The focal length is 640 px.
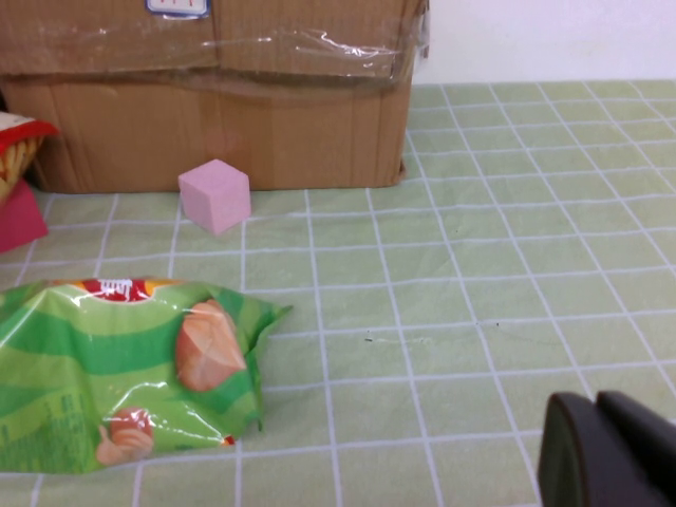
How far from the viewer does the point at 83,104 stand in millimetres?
444

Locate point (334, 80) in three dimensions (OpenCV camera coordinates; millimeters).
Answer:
(-1, -129, 443)

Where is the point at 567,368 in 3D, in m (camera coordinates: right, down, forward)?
(0.137, 0.059, 0.381)

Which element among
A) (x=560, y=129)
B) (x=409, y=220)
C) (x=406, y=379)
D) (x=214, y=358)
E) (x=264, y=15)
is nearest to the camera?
(x=214, y=358)

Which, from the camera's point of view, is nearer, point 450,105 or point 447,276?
point 447,276

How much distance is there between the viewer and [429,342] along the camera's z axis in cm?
39.3

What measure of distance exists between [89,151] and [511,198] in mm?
323

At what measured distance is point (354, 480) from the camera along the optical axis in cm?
32.5

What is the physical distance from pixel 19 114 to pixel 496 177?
362mm

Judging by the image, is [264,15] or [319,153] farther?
[319,153]

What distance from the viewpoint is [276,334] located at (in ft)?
1.30

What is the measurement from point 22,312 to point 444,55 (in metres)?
0.49

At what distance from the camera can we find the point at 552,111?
0.61 metres

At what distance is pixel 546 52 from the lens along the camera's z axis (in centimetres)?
64.6

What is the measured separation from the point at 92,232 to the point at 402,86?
0.807 feet

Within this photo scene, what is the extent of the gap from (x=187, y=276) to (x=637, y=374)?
0.947 feet

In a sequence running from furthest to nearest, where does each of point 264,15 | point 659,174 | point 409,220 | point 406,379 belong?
point 659,174
point 409,220
point 264,15
point 406,379

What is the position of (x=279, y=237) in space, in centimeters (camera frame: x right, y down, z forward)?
(-4.1, -2.2, 46.8)

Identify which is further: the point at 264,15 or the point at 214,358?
the point at 264,15

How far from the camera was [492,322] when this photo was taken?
407 mm

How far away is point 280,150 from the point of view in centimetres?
48.4

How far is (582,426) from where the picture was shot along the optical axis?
0.326 ft

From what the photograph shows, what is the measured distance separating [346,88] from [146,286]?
0.22 m
